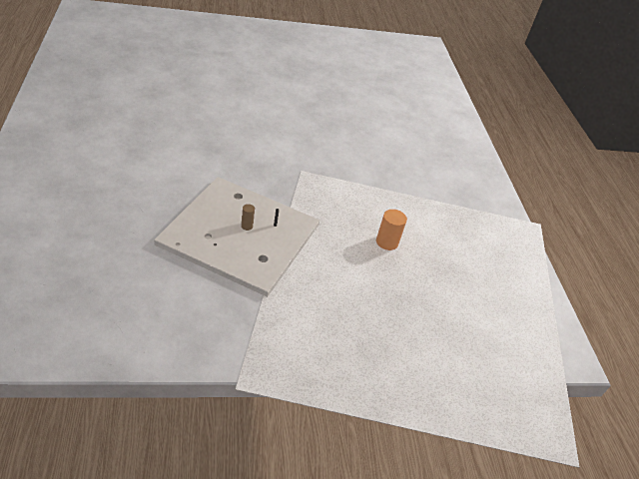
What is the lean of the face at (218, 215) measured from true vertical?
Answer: ~90 degrees
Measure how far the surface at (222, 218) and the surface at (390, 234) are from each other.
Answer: ~22.1 cm
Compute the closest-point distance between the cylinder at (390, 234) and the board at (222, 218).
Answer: ~8.0 cm
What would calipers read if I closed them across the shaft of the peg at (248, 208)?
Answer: ~1.6 cm
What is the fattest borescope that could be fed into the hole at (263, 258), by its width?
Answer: ~1.3 cm
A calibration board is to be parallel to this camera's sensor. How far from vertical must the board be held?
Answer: ~44 degrees
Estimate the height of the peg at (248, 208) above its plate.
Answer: ~3.2 cm
